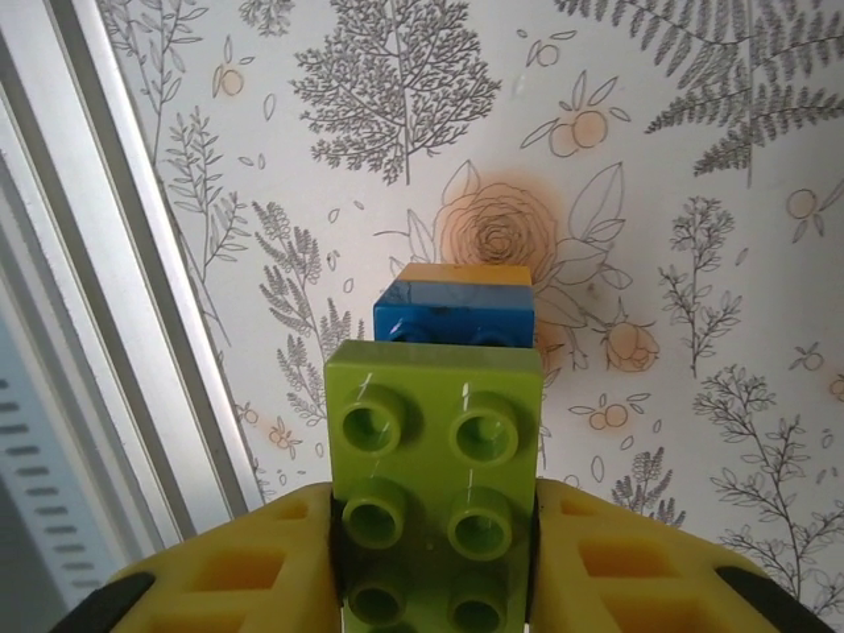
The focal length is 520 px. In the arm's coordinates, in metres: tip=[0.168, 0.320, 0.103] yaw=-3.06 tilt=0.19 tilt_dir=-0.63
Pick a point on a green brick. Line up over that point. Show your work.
Green brick: pixel (435, 460)
Where the gripper would land: (432, 512)
Error right in the image ≈ 0.001 m
Error up in the image ≈ 0.017 m
Image right, in the arm's axes = (cos(yaw), sin(yaw)) = (cos(-3.06), sin(-3.06)) = (-0.997, -0.082)
Image up, in the arm's axes = (-sin(yaw), cos(yaw)) = (0.082, -0.997)
Move = error right × image right + error up × image up = 0.001 × (-0.997, -0.082) + 0.017 × (0.082, -0.997) = (0.000, -0.017) m
New position = tip + move = (0.168, 0.320) + (0.000, -0.017) = (0.168, 0.303) m
Distance to move = √(0.000² + (-0.017)²) = 0.017 m
Lined up before moving (within 0.02 m)? 0.017 < 0.02, so yes
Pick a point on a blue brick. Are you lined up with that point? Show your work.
Blue brick: pixel (455, 321)
Where the gripper would land: (432, 512)
Error right in the image ≈ 0.003 m
Error up in the image ≈ 0.031 m
Image right, in the arm's axes = (cos(yaw), sin(yaw)) = (cos(-3.06), sin(-3.06)) = (-0.997, -0.082)
Image up, in the arm's axes = (-sin(yaw), cos(yaw)) = (0.082, -0.997)
Move = error right × image right + error up × image up = 0.003 × (-0.997, -0.082) + 0.031 × (0.082, -0.997) = (0.000, -0.031) m
New position = tip + move = (0.168, 0.320) + (0.000, -0.031) = (0.168, 0.289) m
Distance to move = √(0.000² + (-0.031)²) = 0.031 m
Lined up (within 0.02 m)? 0.031 ≥ 0.02, so no
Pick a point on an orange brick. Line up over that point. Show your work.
Orange brick: pixel (466, 274)
Where the gripper would land: (432, 512)
Error right in the image ≈ 0.003 m
Error up in the image ≈ 0.034 m
Image right, in the arm's axes = (cos(yaw), sin(yaw)) = (cos(-3.06), sin(-3.06)) = (-0.997, -0.082)
Image up, in the arm's axes = (-sin(yaw), cos(yaw)) = (0.082, -0.997)
Move = error right × image right + error up × image up = 0.003 × (-0.997, -0.082) + 0.034 × (0.082, -0.997) = (0.000, -0.034) m
New position = tip + move = (0.168, 0.320) + (0.000, -0.034) = (0.168, 0.286) m
Distance to move = √(0.000² + (-0.034)²) = 0.034 m
Lined up before moving (within 0.02 m)? 0.034 ≥ 0.02, so no
